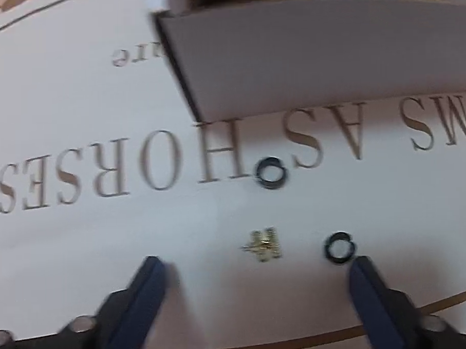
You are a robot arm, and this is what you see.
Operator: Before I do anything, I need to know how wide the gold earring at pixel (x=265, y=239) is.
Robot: 1.5 cm.
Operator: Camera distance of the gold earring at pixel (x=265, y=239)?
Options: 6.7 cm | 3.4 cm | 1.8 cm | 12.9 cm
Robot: 12.9 cm
